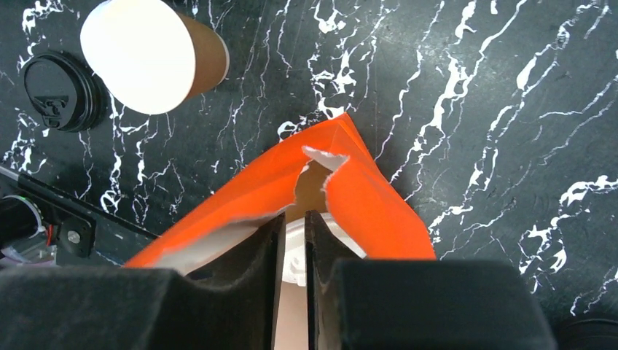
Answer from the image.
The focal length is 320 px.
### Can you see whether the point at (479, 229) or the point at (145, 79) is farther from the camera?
point at (479, 229)

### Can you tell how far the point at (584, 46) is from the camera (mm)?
261

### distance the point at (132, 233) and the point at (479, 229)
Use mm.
438

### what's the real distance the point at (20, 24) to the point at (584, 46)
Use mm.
575

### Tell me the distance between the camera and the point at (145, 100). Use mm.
256

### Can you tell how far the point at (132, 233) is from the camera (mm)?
435

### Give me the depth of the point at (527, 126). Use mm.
290

